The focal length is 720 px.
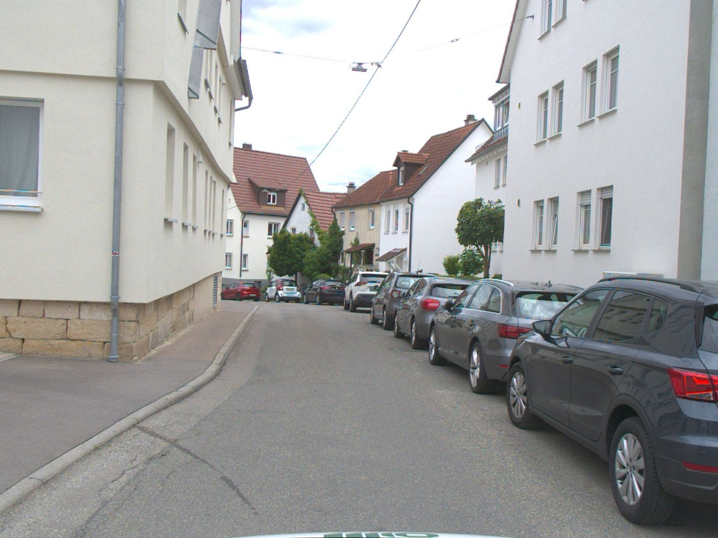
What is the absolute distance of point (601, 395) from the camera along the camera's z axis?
217 inches

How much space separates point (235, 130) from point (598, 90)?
44.5 feet

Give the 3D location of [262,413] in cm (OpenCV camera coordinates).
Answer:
(-102, 145, 762)

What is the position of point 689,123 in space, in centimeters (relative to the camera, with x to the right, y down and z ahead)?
(559, -236, 1237)

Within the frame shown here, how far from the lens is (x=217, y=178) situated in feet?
70.9

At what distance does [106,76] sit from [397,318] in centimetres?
950

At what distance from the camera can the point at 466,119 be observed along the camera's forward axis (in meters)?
44.0

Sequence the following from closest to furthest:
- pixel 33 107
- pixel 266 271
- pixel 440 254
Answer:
pixel 33 107 < pixel 440 254 < pixel 266 271

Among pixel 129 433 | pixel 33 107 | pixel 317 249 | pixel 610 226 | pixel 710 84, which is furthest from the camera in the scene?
pixel 317 249

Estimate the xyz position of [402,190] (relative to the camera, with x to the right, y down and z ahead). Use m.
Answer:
(2.57, -4.46, 43.12)

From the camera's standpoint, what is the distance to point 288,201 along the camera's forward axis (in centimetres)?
6825

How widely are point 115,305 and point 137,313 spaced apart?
42 cm

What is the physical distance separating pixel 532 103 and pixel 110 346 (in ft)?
47.4

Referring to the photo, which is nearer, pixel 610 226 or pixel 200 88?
pixel 200 88

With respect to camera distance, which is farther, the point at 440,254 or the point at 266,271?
the point at 266,271

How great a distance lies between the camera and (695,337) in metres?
4.55

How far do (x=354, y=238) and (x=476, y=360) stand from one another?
40169 mm

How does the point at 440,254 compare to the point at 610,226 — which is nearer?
the point at 610,226

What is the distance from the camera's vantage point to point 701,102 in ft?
40.5

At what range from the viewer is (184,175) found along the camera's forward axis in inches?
523

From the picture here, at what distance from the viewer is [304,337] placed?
644 inches

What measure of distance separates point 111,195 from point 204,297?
939 centimetres

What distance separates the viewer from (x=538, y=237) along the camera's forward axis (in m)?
20.1
